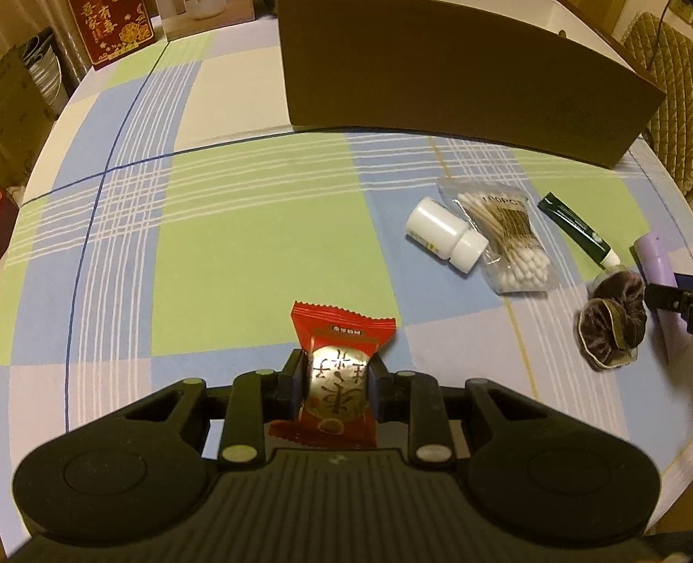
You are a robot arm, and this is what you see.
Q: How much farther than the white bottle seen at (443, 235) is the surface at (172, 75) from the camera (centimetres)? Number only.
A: 10.7
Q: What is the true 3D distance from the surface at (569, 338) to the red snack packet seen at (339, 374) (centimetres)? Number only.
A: 15.4
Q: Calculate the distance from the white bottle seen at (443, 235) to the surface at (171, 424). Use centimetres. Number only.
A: 16.2
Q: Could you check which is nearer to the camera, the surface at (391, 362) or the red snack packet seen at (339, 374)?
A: red snack packet seen at (339, 374)
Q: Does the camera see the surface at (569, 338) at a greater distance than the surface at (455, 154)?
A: No
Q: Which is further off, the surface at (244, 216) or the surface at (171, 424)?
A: surface at (244, 216)
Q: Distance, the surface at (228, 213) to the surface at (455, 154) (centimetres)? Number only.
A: 18.0
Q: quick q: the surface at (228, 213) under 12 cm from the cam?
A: No
